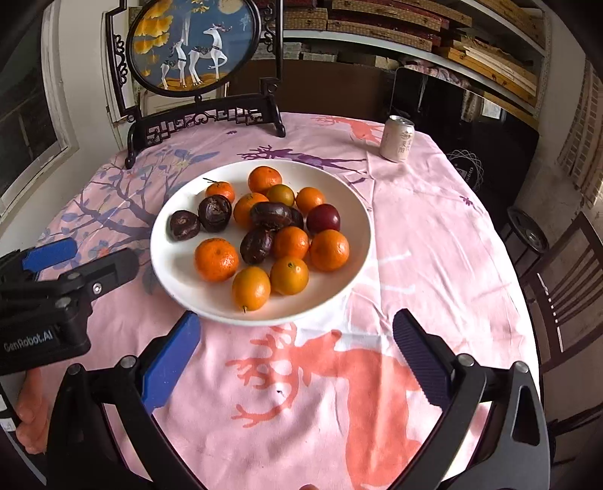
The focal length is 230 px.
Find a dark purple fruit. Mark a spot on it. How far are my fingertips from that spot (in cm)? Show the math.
Where the fingertips would meet: at (300, 310), depth ≈ 12.9 cm
Dark purple fruit: at (323, 216), depth ≈ 25.0 cm
Forward = object depth − fingertip depth = 25.0 − 12.9 = 12.1 cm
Right of the fingertips ≈ 2.6 cm
Down from the fingertips ≈ -6.8 cm
Distance = √(forward² + right² + down²) = √(12.1² + 2.6² + (-6.8)²) = 14.1 cm
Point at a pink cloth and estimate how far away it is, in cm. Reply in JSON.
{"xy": [319, 400], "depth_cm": 16.3}
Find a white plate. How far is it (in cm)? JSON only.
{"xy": [172, 259], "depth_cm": 23.2}
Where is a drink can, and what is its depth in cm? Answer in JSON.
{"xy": [398, 131], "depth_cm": 38.4}
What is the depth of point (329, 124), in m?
0.553
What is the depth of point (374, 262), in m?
0.258
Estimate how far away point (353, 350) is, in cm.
19.3
